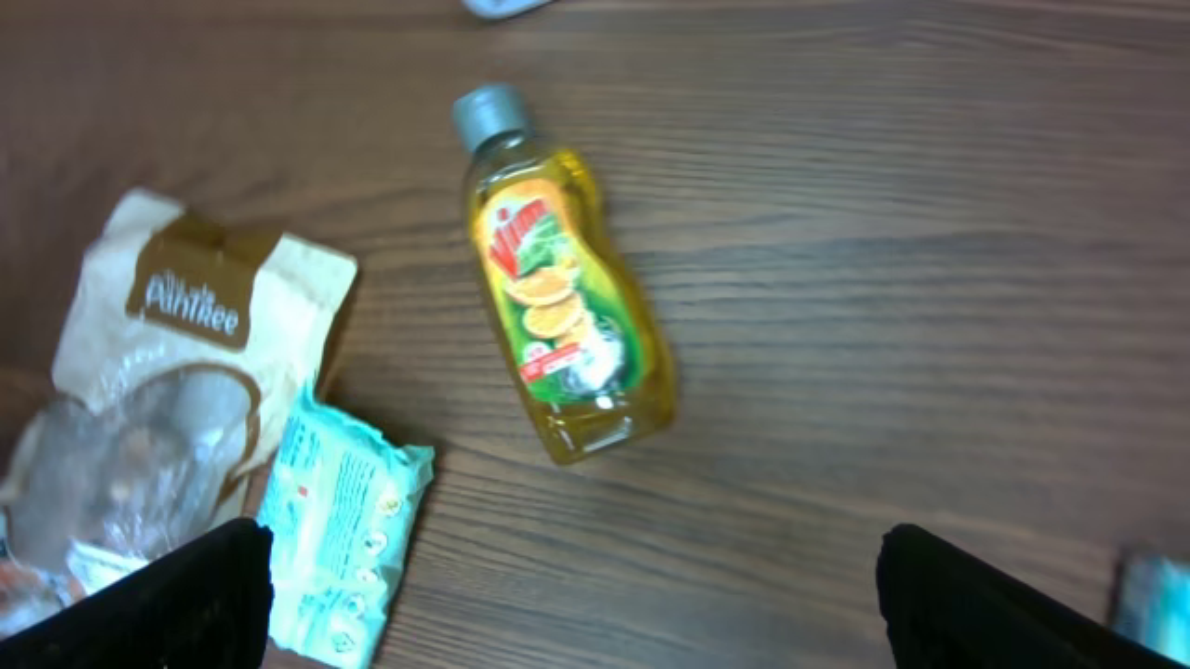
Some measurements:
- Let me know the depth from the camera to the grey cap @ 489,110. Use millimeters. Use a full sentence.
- Relative to the camera, the grey cap @ 489,110 sits at a depth of 260 mm.
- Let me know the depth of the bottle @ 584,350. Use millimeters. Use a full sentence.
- Relative to the camera, the bottle @ 584,350 sits at a depth of 232 mm.
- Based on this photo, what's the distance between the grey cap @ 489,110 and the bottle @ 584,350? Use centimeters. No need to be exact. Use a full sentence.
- The actual distance between the grey cap @ 489,110 and the bottle @ 584,350 is close to 11 cm.
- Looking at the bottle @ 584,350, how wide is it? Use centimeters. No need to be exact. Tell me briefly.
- The bottle @ 584,350 measures 6 cm across.
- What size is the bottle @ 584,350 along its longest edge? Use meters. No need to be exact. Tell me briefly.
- At full length, the bottle @ 584,350 measures close to 0.16 m.
